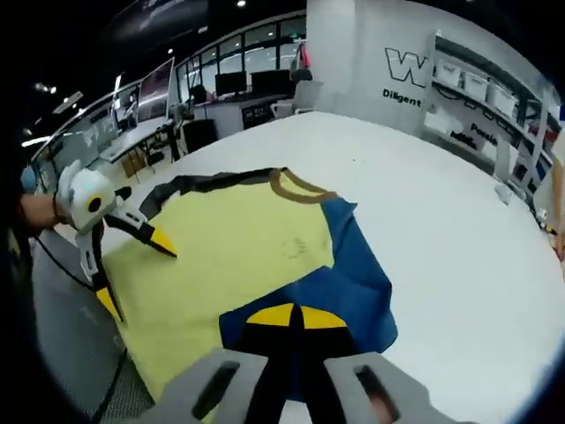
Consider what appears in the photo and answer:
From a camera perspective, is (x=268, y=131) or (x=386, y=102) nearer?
(x=268, y=131)

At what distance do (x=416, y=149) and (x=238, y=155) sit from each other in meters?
0.658

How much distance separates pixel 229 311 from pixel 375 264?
186 millimetres

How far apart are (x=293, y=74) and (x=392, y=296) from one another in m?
2.710

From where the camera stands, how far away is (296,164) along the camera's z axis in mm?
434

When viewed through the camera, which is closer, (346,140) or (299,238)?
(299,238)

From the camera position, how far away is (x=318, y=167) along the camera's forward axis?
0.421 meters

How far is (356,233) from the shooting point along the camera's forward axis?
259mm

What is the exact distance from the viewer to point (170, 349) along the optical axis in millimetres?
137

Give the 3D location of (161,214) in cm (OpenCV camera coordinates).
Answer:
(-24.8, -1.3, 28.9)

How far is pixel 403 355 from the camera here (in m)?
0.135

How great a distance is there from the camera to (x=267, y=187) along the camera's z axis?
1.152ft

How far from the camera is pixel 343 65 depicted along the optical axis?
1.671 metres

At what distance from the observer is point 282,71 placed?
2.393 meters

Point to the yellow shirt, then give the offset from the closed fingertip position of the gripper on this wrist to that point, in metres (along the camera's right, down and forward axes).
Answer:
[220,257], offset (-0.111, -0.006, 0.109)

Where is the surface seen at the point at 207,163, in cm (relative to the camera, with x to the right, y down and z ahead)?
(-23.6, -15.8, 46.0)

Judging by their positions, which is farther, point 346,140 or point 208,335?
point 346,140

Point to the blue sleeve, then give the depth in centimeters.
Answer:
(353, 283), 20.1 centimeters

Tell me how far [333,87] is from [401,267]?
8.260 feet
